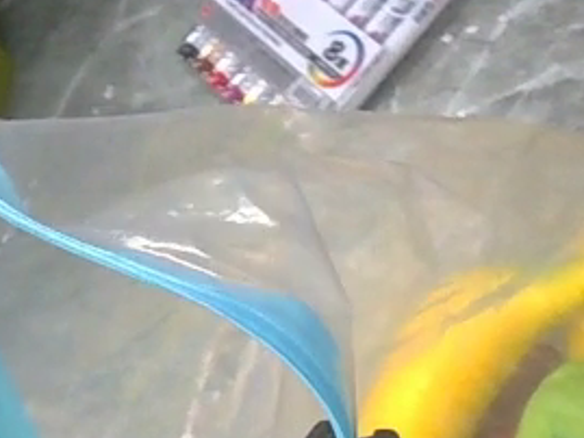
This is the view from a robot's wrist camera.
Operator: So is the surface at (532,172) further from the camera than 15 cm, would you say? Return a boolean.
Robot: True
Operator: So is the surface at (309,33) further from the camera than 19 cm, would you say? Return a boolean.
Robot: True
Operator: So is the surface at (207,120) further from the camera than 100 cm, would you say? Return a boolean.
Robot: False
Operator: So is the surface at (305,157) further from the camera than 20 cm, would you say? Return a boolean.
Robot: True
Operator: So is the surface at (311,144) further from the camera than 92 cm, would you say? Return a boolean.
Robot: False
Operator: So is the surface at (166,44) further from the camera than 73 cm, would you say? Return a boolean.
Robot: False
